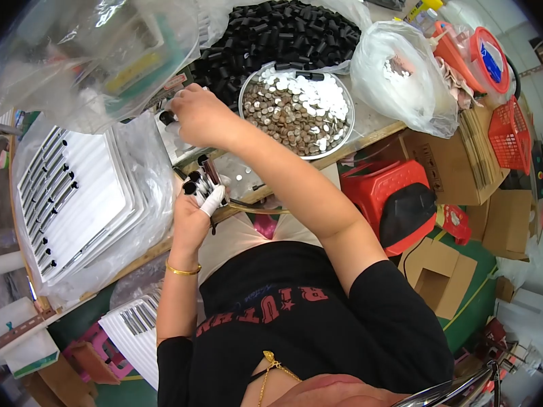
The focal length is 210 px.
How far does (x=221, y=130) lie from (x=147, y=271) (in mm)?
692

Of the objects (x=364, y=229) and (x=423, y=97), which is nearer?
(x=364, y=229)

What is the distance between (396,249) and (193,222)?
63.9 cm

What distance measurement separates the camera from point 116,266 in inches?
12.97

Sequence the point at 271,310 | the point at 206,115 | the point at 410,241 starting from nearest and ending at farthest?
1. the point at 206,115
2. the point at 271,310
3. the point at 410,241

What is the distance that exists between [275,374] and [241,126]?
11.34 inches

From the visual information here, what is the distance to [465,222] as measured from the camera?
1.01 meters

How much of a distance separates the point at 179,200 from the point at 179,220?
0.03 meters

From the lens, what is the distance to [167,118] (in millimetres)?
261

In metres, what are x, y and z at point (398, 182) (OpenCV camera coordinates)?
(0.426, -0.073, 0.612)

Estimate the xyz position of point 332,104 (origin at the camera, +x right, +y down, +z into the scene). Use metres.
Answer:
(0.125, -0.205, 0.384)

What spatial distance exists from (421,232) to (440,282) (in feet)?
1.96

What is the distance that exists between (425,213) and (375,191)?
0.629 feet

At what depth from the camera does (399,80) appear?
0.40 meters

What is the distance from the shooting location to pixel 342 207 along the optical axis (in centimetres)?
27.4

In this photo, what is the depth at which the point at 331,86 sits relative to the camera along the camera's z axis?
38.3cm

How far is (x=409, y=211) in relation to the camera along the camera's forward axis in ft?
1.79

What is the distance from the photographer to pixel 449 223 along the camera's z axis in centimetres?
99.5

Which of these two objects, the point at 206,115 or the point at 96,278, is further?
the point at 96,278

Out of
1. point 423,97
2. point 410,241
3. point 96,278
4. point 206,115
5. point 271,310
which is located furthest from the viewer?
point 410,241

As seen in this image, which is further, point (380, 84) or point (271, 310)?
point (380, 84)

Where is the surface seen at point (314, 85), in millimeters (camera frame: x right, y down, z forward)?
(87, -242, 373)

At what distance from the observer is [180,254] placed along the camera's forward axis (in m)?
0.28
